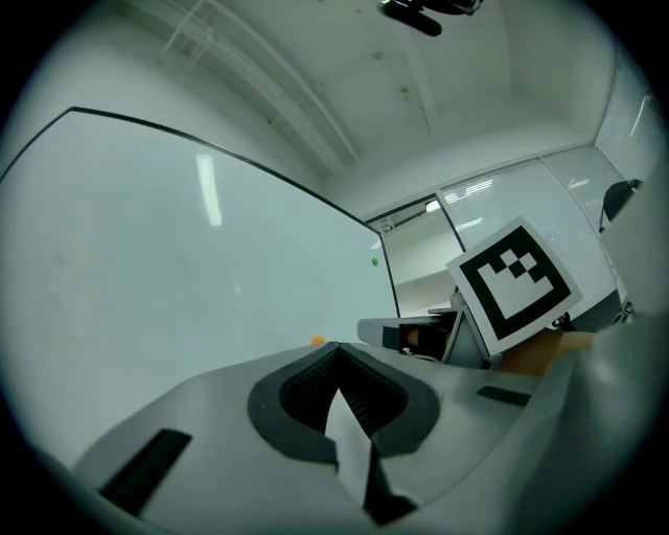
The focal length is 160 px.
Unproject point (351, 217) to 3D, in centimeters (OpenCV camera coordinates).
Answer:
(5.8, -17.5, 55.8)

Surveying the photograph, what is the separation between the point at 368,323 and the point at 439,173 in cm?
181.4

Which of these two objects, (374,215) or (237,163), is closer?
(237,163)

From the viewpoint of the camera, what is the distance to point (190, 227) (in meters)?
0.196

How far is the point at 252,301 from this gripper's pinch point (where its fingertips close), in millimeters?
185

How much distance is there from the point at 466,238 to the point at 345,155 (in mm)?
1887

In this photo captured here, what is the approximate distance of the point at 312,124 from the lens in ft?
4.853

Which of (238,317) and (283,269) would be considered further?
(283,269)

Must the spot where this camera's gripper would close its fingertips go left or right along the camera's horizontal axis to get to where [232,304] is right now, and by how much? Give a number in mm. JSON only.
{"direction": "left", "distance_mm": 162}

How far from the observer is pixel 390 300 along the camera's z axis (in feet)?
1.728

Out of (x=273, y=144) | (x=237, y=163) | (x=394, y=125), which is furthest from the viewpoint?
(x=394, y=125)

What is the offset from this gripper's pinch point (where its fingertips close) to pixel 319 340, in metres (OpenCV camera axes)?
(-0.040, 0.089, 0.174)

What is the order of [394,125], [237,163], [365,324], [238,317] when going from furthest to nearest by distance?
[394,125], [237,163], [238,317], [365,324]

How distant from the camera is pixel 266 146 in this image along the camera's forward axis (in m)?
1.295

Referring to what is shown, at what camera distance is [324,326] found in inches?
12.03

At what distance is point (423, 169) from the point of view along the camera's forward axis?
1.392m

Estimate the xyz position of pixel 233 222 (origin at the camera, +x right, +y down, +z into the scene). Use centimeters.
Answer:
(-18.6, -8.0, 25.2)

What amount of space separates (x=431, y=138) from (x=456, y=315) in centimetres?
232.9

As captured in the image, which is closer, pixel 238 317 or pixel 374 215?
pixel 238 317

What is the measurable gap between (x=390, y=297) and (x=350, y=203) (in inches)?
59.57

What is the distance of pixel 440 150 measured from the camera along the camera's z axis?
4.355ft

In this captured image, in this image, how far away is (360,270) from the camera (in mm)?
467

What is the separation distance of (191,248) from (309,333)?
9.65 inches

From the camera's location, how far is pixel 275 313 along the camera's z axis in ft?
0.815

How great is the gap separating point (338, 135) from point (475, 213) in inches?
70.34

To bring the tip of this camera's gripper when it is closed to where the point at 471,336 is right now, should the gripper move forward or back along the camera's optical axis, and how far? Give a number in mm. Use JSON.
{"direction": "back", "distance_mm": 37}

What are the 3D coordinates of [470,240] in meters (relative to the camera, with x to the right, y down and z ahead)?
(1.066, -0.198, 1.016)
